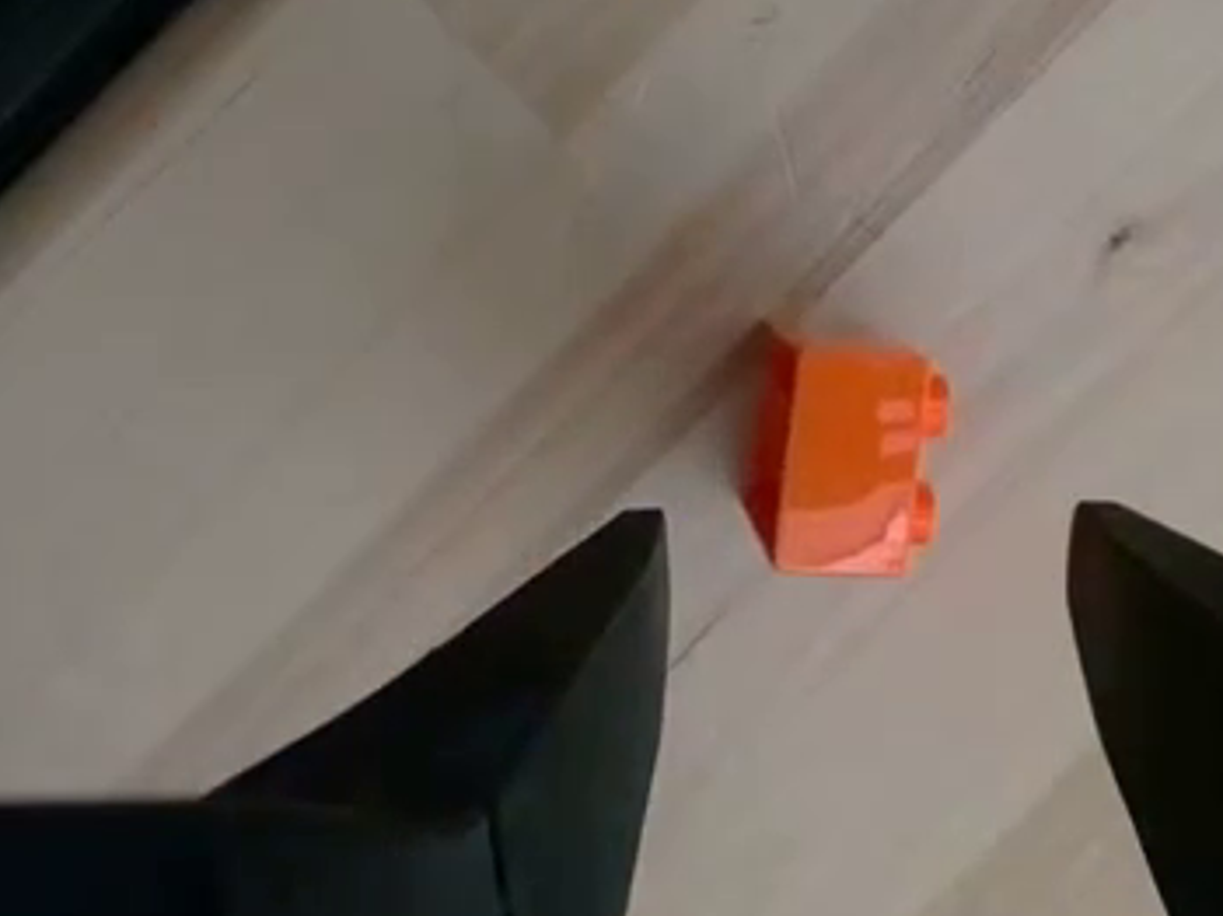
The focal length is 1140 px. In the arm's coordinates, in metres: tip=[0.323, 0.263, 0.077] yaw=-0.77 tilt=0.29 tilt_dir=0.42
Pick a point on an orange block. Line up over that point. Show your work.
Orange block: pixel (854, 414)
Where the gripper would land: (792, 466)
Error right in the picture ≈ 0.009 m
Error up in the picture ≈ 0.007 m
Picture right, in the arm's axes = (cos(yaw), sin(yaw)) = (cos(-0.77), sin(-0.77)) = (0.718, -0.696)
Picture up, in the arm's axes = (-sin(yaw), cos(yaw)) = (0.696, 0.718)
Move = error right × picture right + error up × picture up = 0.009 × (0.718, -0.696) + 0.007 × (0.696, 0.718) = (0.011, -0.001) m
Goal = tip + move = (0.323, 0.263) + (0.011, -0.001) = (0.334, 0.262) m
Length of the move = √(0.011² + (-0.001)²) = 0.011 m
Lined up to begin with (within 0.02 m)? 0.011 < 0.02, so yes
